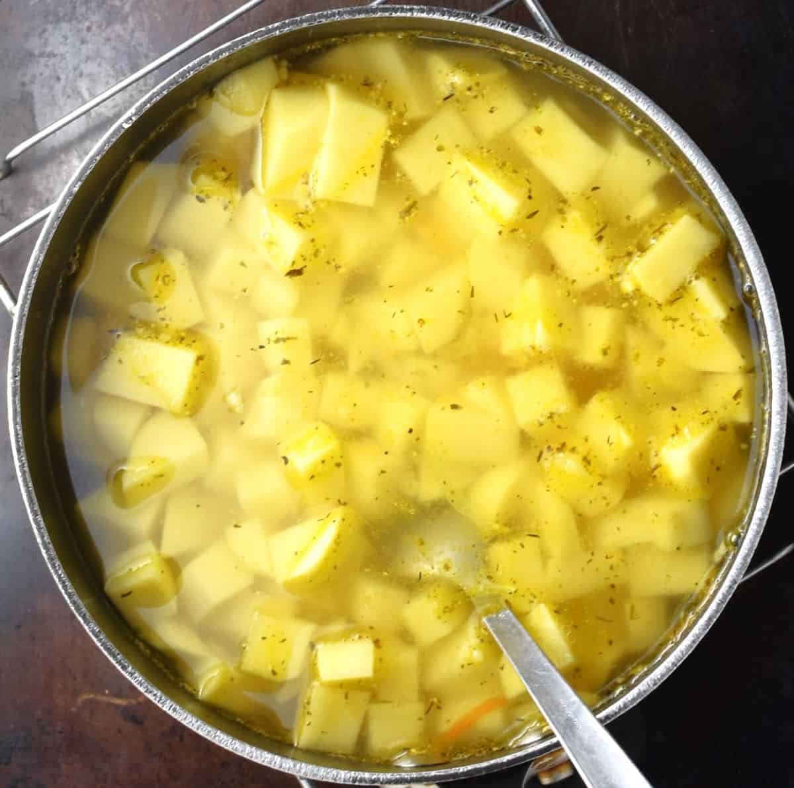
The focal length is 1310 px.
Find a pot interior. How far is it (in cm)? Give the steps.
Position in the image: (49, 458)
Opposite edges: (21, 464), (761, 275)
Apparent span = √((761 - 21)² + (464 - 275)²) = 764 px
True span ≈ 24.0 cm
Distance from the camera = focal length · true span / apparent span = 1310 · 24.0 / 764 = 41.2 cm
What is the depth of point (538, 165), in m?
0.42
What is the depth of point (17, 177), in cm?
47.2
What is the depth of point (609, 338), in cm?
42.2
